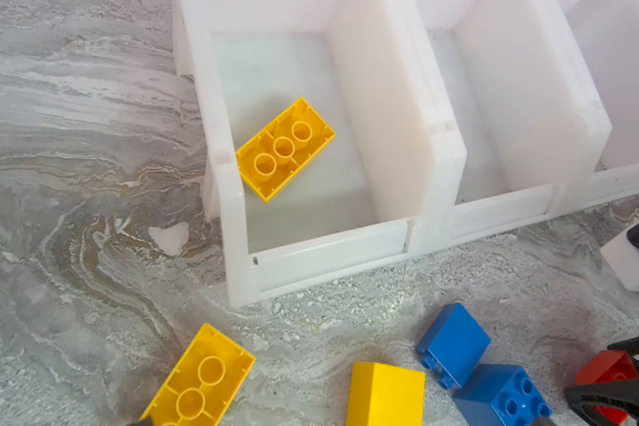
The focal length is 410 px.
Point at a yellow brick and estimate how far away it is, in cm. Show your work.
Location: (388, 389)
Endpoints: (348, 408), (423, 416)
Size in pixels = √((423 - 348)² + (416 - 408)²) = 75 px
Actual size ≈ 4.1 cm
Depth = focal length × actual size / size in pixels = 410 × 4.1 / 75 = 22.4 cm
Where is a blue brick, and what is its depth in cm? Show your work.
Location: (453, 346)
Endpoints: (435, 372), (472, 318)
Size in pixels = √((472 - 435)² + (372 - 318)²) = 65 px
Actual size ≈ 4.1 cm
Depth = focal length × actual size / size in pixels = 410 × 4.1 / 65 = 25.9 cm
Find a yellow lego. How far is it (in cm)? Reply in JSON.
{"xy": [200, 389], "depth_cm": 20.1}
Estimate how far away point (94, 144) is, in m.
0.24
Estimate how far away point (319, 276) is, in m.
0.23
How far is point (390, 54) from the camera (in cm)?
23.5
